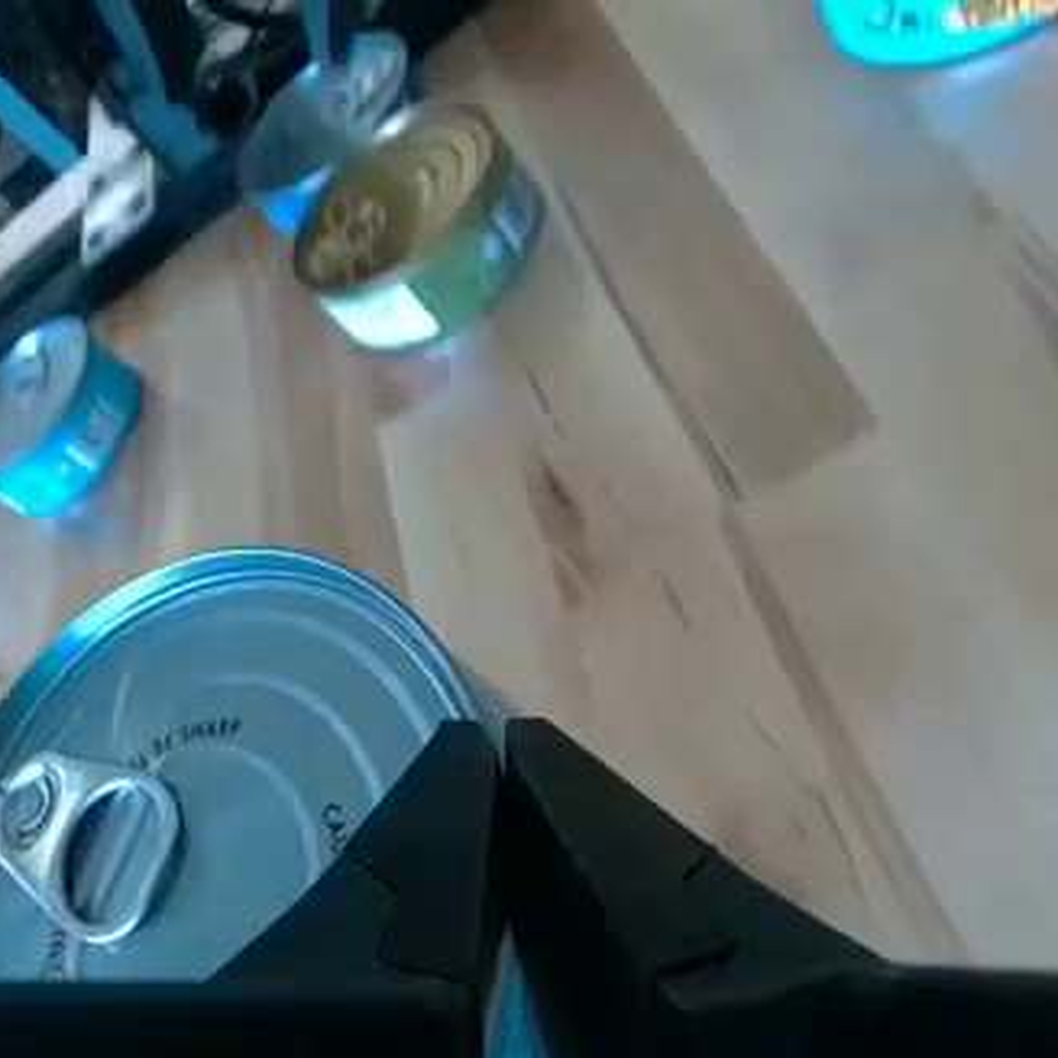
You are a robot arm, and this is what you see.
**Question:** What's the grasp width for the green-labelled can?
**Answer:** around 79 millimeters

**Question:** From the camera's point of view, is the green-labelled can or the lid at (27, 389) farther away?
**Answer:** the lid

